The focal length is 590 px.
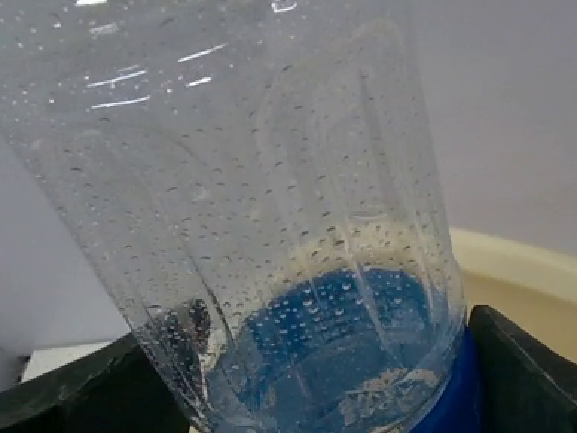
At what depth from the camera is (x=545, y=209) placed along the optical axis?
40.0 cm

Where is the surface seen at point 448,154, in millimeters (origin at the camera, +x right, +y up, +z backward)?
(104, 40, -372)

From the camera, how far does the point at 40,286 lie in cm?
63.2

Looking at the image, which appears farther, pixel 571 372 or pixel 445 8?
pixel 445 8

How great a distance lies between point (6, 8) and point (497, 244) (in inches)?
11.06

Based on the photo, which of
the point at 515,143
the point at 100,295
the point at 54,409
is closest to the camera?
the point at 54,409

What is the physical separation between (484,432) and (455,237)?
129mm

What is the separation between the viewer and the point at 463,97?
331 mm

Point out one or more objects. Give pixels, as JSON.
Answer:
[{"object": "clear blue-labelled bottle", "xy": [272, 189]}]

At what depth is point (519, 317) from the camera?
0.249 meters

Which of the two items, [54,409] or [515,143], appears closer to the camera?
[54,409]

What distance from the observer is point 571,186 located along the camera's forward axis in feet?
1.235

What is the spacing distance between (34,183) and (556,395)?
46.2 centimetres

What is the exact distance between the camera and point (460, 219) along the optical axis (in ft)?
1.392

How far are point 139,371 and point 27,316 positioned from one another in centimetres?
65.7

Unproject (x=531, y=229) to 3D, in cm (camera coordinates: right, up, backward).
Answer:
(18.2, -1.0, -42.0)

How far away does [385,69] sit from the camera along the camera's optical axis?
32.8cm

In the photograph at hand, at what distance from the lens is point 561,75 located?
0.305m
